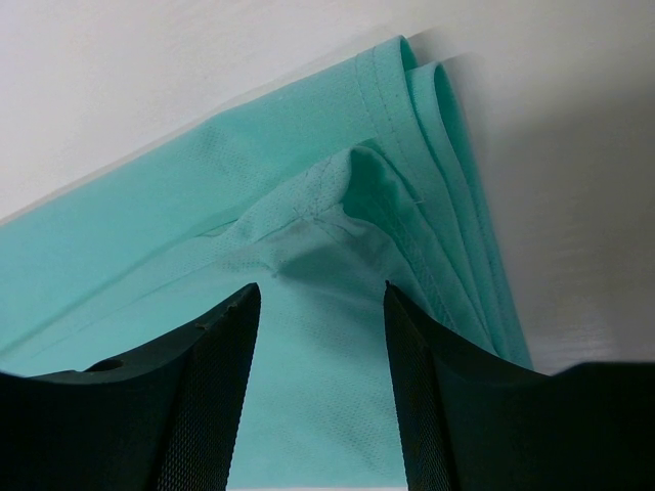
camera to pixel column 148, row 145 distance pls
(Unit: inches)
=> 6.9 in
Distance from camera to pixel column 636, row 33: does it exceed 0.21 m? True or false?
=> False
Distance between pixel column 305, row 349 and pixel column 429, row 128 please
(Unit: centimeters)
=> 9.7 cm
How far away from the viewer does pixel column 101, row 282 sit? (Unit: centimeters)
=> 20.8 cm
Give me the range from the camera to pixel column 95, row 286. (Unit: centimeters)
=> 21.1 cm
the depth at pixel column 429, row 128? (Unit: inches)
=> 4.9 in
